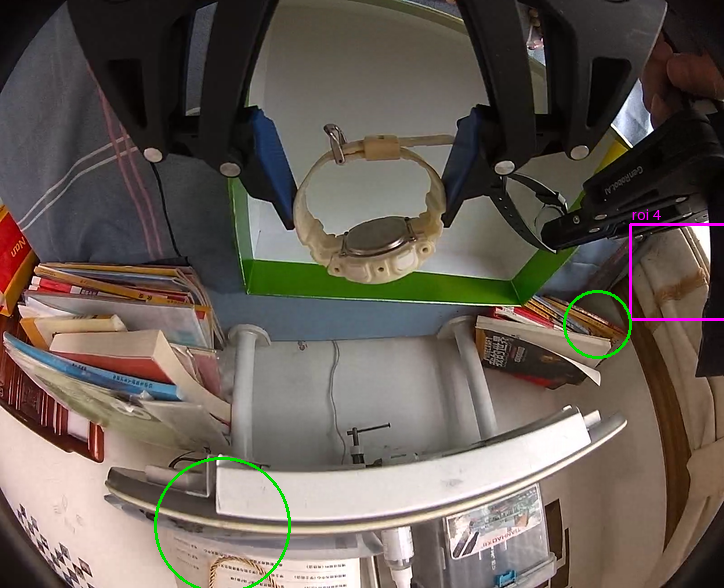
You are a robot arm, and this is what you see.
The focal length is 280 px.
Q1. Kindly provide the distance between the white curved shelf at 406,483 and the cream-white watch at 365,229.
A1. 12.8 cm

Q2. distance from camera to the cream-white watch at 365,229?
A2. 12.4 cm

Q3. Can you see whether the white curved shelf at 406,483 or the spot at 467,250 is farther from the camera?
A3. The spot at 467,250

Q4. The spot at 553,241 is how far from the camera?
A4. 15.8 cm

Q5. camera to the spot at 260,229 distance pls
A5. 21.8 cm

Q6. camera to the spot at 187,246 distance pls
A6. 23.5 cm

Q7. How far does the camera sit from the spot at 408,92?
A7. 15.6 cm

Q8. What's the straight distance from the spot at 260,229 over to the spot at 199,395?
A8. 17.7 cm

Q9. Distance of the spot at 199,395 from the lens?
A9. 23.3 cm

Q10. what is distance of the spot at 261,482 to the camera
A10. 10.9 cm

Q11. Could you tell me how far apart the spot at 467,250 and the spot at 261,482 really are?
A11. 25.9 cm

